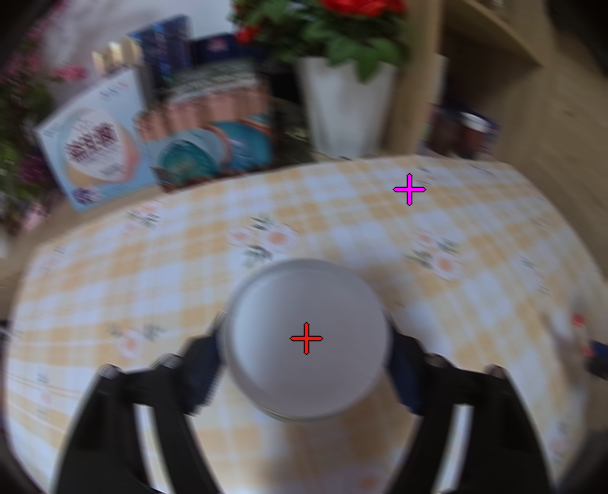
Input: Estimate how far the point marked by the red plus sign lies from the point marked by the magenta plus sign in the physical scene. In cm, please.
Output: 28.5 centimeters.
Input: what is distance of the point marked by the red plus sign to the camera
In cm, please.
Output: 8.5 centimeters.
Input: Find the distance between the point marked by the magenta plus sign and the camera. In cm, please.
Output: 29.6 centimeters.
